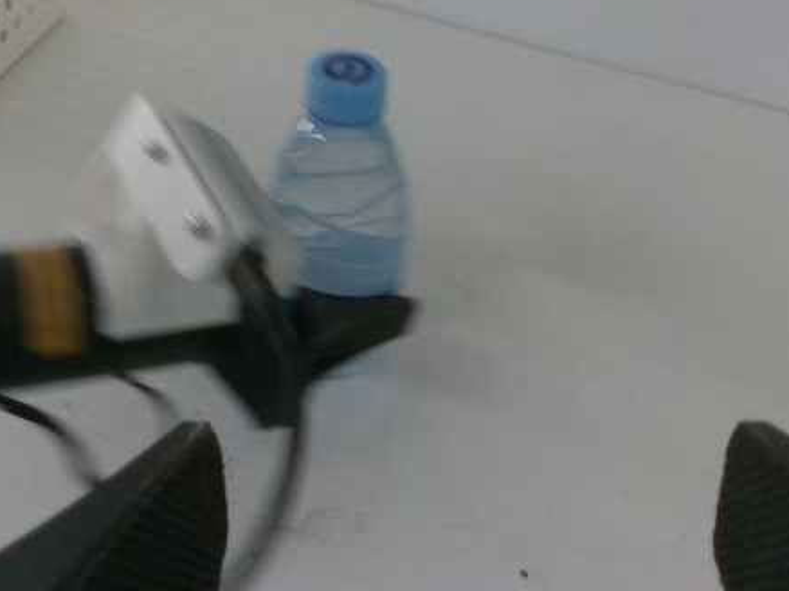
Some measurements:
What lateral correction lines the TCP up with the bottle? [mm] Tell me briefly. -> That's 42 mm to the left.
What's the along-axis gap between the gripper tips and the bottle? [mm] Tell me briefly. -> 220 mm in the pointing direction.
